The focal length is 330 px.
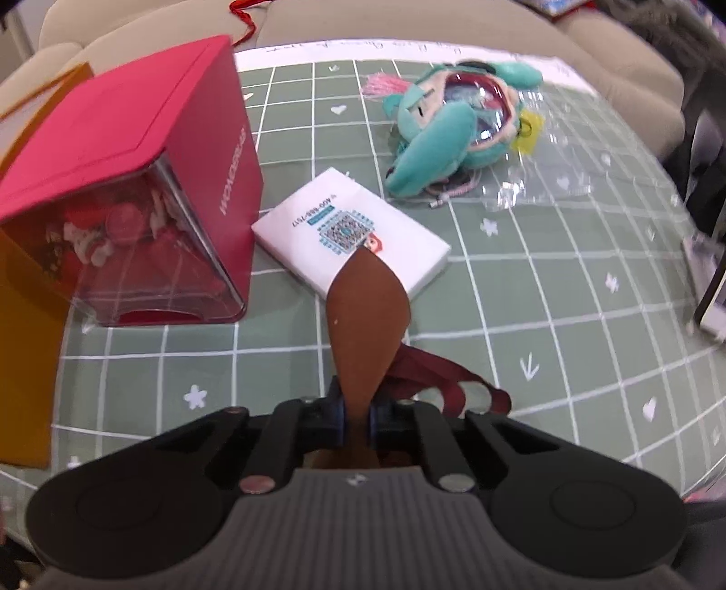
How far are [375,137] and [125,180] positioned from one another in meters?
0.213

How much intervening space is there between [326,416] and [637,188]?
377 mm

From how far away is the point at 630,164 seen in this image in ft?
0.883

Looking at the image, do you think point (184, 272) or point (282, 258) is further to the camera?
point (282, 258)

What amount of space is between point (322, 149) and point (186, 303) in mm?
160

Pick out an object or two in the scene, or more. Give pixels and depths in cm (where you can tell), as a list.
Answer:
- white packet (349, 240): 18.7 cm
- teal plush doll (448, 132): 18.2 cm
- clear plastic bag (553, 167)

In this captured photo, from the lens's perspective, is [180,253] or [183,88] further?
[180,253]

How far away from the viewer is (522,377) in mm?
172

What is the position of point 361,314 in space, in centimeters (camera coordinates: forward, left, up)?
(13.7, -0.2, -0.4)

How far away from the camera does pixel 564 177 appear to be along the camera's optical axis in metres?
0.245

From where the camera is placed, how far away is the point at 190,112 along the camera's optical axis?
0.099 meters

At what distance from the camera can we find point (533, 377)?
0.565ft

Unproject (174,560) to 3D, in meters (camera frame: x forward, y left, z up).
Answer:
(0.032, 0.026, -0.035)

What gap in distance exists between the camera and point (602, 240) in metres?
0.217

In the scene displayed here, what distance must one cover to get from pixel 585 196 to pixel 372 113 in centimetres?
20.3

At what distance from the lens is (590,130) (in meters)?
0.290

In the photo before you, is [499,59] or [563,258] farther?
[499,59]

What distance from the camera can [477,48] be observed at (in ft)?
1.216
